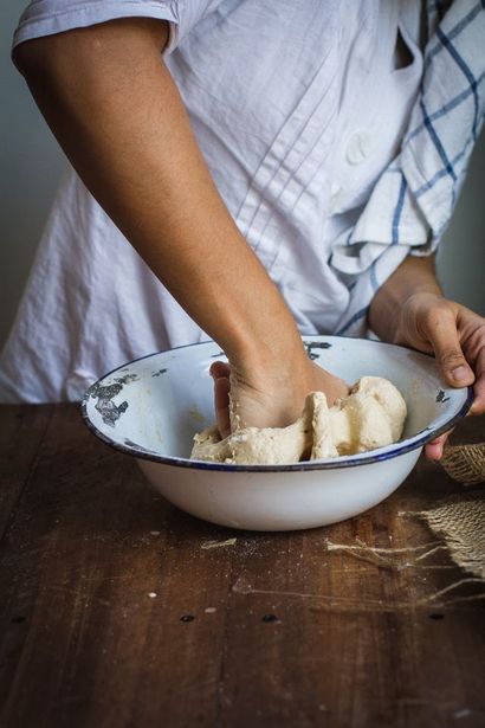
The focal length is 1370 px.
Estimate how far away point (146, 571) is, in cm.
108.9
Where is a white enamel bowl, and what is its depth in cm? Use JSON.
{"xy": [264, 493], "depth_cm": 107.0}
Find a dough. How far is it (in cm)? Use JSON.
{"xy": [314, 429], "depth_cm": 111.1}
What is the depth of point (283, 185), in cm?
136.4
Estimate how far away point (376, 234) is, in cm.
141.7
